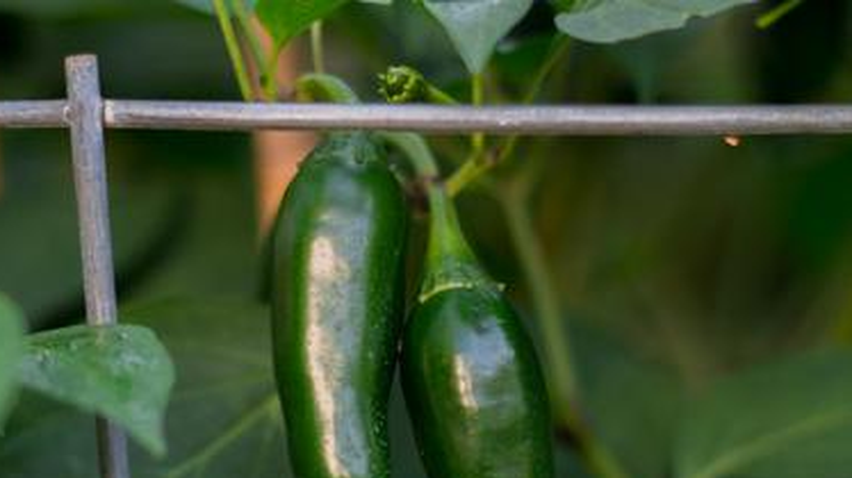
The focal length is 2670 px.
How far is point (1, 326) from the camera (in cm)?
41.2
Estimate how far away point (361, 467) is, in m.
0.474
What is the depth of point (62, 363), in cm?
44.7
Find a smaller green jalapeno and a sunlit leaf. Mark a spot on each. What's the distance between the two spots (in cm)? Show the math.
Smaller green jalapeno: at (479, 413), depth ≈ 48.3 cm
Sunlit leaf: at (105, 376), depth ≈ 43.7 cm
Difference across the image ≈ 6.4 cm
Depth difference = 48.3 - 43.7 = 4.6 cm
Total distance = √(difference across the image² + depth difference²) = √(6.4² + 4.6²) = 7.9 cm
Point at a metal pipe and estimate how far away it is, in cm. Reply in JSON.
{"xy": [103, 315], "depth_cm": 48.1}
